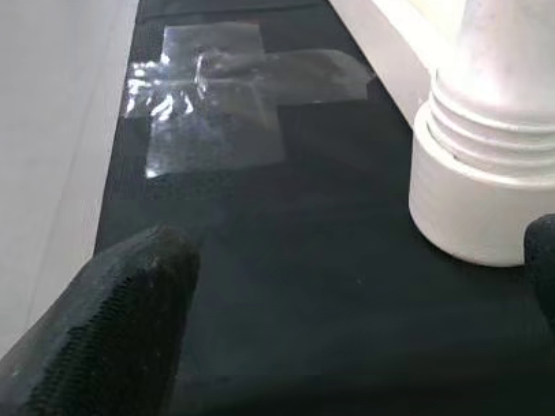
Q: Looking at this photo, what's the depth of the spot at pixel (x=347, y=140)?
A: Its depth is about 26.0 centimetres.
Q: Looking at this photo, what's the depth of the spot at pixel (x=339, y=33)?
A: Its depth is about 34.5 centimetres.
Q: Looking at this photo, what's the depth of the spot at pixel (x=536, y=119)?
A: Its depth is about 16.1 centimetres.
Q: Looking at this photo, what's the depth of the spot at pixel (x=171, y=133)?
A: Its depth is about 26.9 centimetres.
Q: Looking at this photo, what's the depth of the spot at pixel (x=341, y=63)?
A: Its depth is about 31.6 centimetres.
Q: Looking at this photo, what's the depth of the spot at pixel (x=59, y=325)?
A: Its depth is about 7.1 centimetres.
